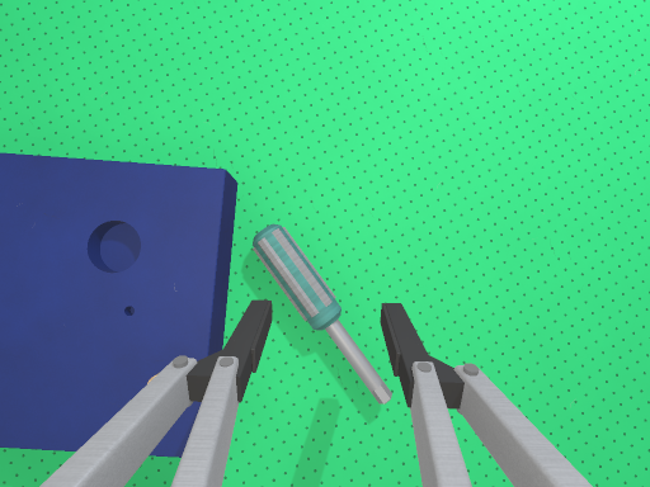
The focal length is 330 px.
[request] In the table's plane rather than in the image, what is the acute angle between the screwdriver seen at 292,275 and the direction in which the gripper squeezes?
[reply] 52 deg.
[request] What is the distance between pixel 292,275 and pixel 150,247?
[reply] 3.1 inches.
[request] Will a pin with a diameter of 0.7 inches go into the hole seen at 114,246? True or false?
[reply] True.
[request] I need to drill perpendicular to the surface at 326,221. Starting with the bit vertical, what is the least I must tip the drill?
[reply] 0 deg.
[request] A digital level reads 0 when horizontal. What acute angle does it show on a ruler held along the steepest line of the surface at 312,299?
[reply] 6 deg.
